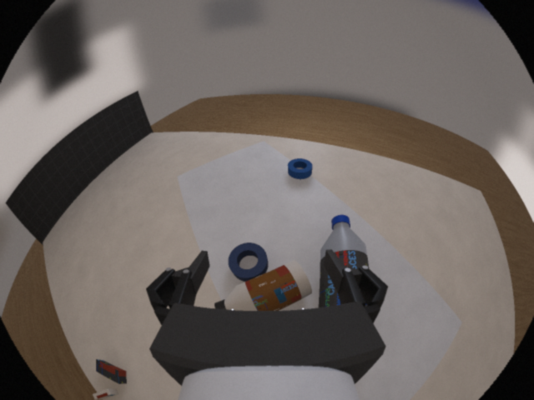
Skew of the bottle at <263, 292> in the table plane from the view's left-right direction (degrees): 25
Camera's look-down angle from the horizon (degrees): 45
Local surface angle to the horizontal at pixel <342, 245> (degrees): 18
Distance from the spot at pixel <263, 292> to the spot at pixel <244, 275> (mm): 57
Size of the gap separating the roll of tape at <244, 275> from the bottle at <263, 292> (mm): 8
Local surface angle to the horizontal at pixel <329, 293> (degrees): 49
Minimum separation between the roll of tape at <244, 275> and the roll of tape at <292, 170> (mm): 191
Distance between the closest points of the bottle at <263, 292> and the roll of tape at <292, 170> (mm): 211
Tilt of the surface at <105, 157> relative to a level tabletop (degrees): 90
